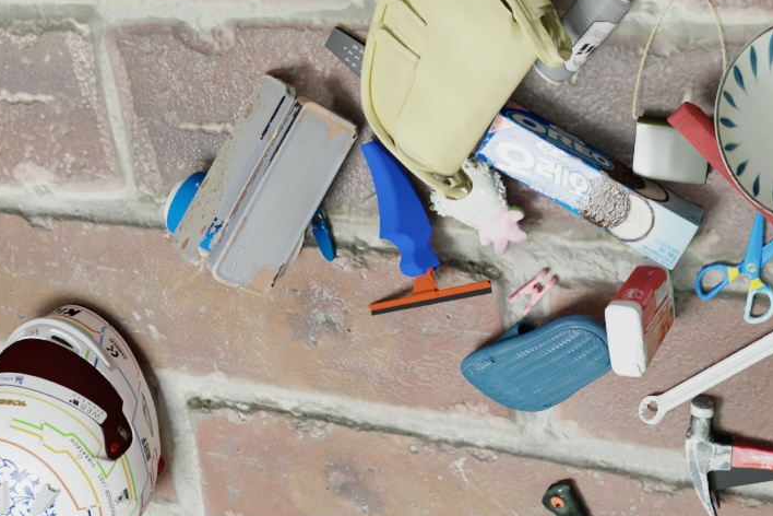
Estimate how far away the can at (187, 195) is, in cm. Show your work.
Opposite edges: (174, 186), (280, 273)
Actual size ≈ 15.7 cm
Apparent size = √((280 − 174)² + (273 − 186)²) = 137 px
Focal length ≈ 1000 px
Depth = focal length × actual size / apparent size = 1000 × 15.7 / 137 = 114.6 cm
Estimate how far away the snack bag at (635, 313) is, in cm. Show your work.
Opposite edges: (667, 271), (611, 369)
Actual size ≈ 11.2 cm
Apparent size = √((667 − 611)² + (369 − 271)²) = 113 px
Depth = focal length × actual size / apparent size = 1000 × 11.2 / 113 = 99.1 cm
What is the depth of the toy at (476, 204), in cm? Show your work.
Opposite edges: (432, 191), (507, 248)
Actual size ≈ 9.9 cm
Apparent size = √((507 − 432)² + (248 − 191)²) = 94 px
Depth = focal length × actual size / apparent size = 1000 × 9.9 / 94 = 105.3 cm
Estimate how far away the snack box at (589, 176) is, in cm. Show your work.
Opposite edges: (490, 126), (690, 243)
Actual size ≈ 22.8 cm
Apparent size = √((690 − 490)² + (243 − 126)²) = 232 px
Depth = focal length × actual size / apparent size = 1000 × 22.8 / 232 = 98.3 cm
